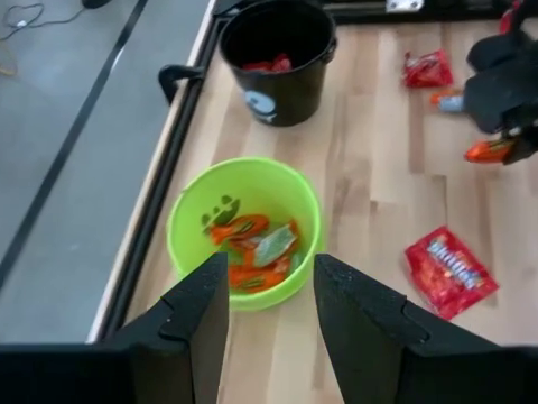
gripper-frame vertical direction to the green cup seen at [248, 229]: Down.
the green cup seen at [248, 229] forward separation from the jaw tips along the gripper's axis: 298 millimeters.
